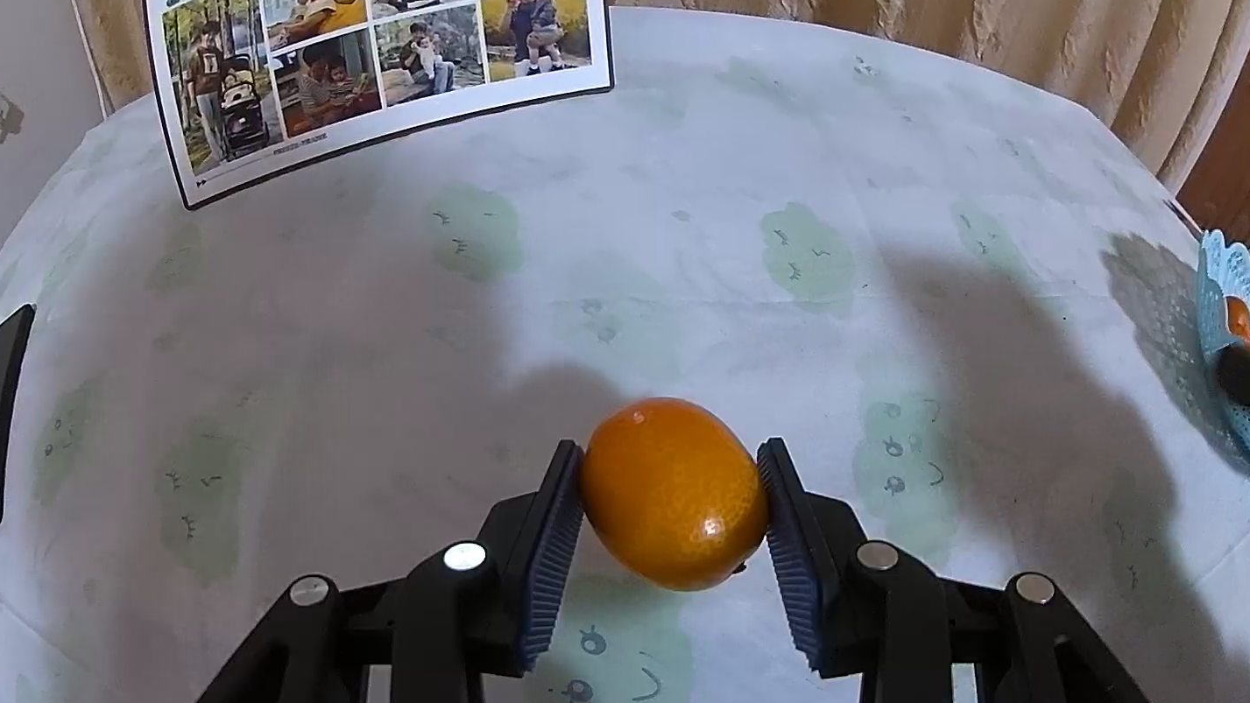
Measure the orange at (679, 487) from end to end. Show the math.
Actual size ≈ 3.5 cm
Opposite edges: (605, 546), (738, 441)
Size in the image = √((738 − 605)² + (546 − 441)²) = 169 px
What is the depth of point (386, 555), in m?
0.134
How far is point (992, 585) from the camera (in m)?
0.141
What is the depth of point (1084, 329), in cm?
22.7
